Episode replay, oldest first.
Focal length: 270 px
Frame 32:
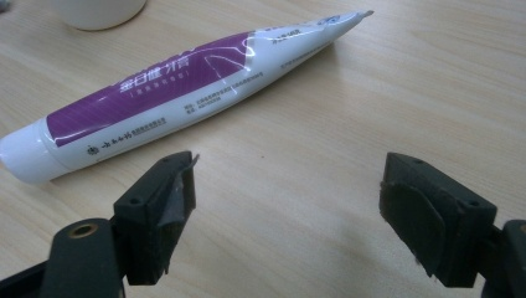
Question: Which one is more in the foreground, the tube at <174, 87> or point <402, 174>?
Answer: Point <402, 174>.

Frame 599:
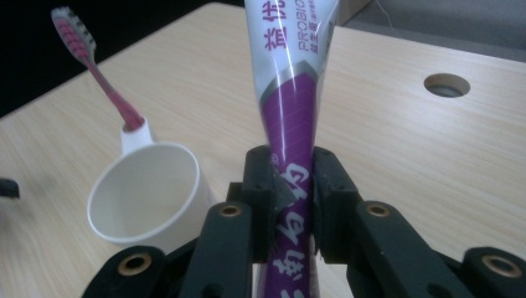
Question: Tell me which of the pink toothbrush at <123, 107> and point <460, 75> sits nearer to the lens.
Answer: The pink toothbrush at <123, 107>.

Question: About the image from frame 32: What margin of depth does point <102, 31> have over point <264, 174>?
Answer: Approximately 6.7 cm.

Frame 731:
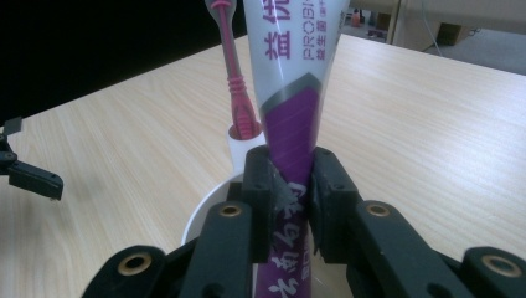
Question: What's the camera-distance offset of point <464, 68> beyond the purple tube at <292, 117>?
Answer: Approximately 29.5 cm.

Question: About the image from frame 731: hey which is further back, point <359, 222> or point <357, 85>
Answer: Point <357, 85>.

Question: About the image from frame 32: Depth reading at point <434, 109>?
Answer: Approximately 15.4 cm.

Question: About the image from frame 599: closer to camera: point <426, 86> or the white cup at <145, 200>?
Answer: The white cup at <145, 200>.

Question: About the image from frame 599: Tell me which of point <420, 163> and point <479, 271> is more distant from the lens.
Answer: Point <420, 163>.

